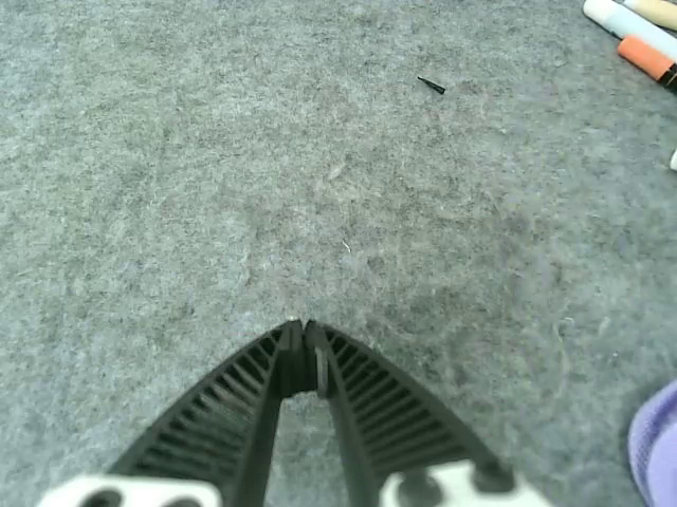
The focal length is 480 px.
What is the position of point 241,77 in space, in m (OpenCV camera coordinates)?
(-0.038, -0.071, 0.192)

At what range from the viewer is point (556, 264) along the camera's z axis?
0.171m

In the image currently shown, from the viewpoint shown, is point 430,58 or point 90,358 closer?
point 90,358

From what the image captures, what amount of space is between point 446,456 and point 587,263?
0.390ft

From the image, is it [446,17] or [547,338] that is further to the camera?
[446,17]

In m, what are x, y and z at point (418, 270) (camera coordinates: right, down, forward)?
(0.029, 0.005, 0.168)

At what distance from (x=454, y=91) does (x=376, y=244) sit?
0.075 meters

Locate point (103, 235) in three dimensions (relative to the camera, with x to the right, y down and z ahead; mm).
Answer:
(-81, -7, 167)

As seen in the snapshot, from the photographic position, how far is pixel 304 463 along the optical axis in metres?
0.145

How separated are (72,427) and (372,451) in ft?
0.349

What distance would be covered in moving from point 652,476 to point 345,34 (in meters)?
0.195

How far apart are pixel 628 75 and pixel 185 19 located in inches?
7.38

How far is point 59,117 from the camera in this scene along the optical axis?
0.600 feet

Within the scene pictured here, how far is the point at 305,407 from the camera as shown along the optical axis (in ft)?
0.492

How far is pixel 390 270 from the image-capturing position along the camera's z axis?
167 mm

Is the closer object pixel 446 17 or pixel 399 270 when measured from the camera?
pixel 399 270

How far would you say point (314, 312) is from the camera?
0.161 meters

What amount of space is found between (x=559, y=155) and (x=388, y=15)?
0.306ft

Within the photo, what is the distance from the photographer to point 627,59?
206 millimetres

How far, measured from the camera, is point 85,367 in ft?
0.498

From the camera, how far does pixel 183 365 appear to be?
0.153 meters
